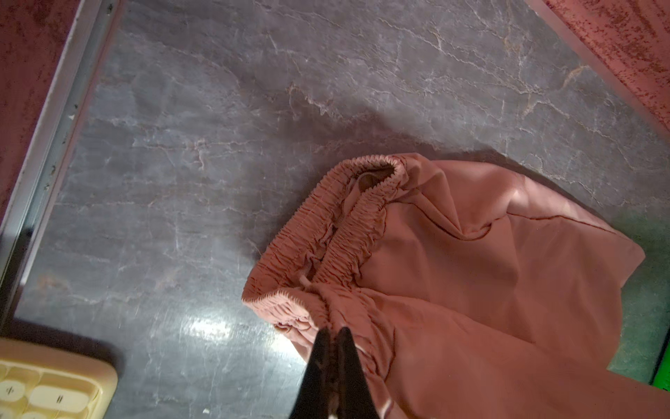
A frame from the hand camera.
**What depth would a depth sensor at the camera report for the gathered waistband at (348, 225)? Measure in millimeters. Use a full sentence.**
Seen from the camera, the gathered waistband at (348, 225) lies at a depth of 216 millimeters.

**Can you tell how far the surface at (580, 232) is from the camera? Measure in millimeters. Use a full sentence.**
From where the picture was taken, the surface at (580, 232) is about 300 millimeters away.

**Find the distance between the surface at (348, 22) and the camera. Measure in millimeters. Use a full sentence.**
Seen from the camera, the surface at (348, 22) lies at a depth of 212 millimeters.

**Find how much deeper the surface at (580, 107) is than the surface at (234, 243) in this image. Measure in millimeters. Use a full sentence.**
The front-to-back separation from the surface at (234, 243) back to the surface at (580, 107) is 90 millimeters.

**the surface at (98, 362) further than 100 millimeters from cam
Reply YES or NO.**
YES.

**What's the distance from my viewpoint to the surface at (55, 300)? Measure in millimeters. Use a full sentence.**
Along the camera's viewing axis, the surface at (55, 300) is 181 millimeters out.

